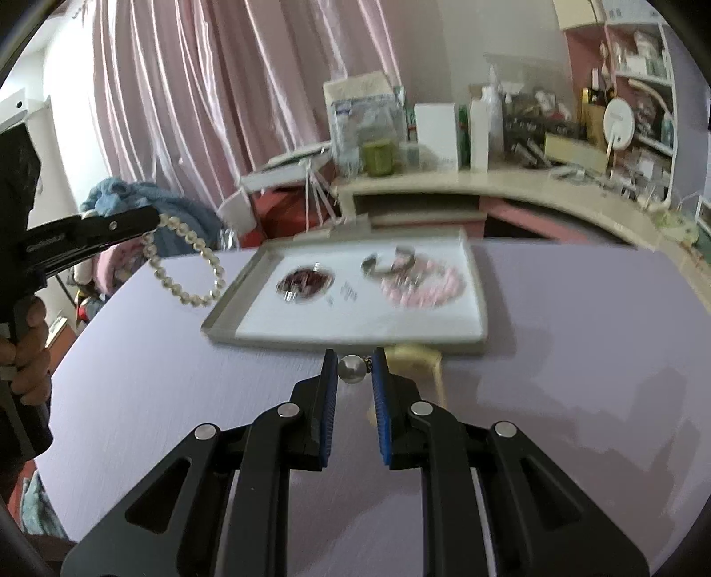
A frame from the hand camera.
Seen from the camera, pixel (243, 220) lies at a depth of 69 centimetres.
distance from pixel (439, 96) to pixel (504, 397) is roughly 100 centimetres
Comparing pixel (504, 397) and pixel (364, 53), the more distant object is pixel (364, 53).
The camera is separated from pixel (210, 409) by 22 centimetres.
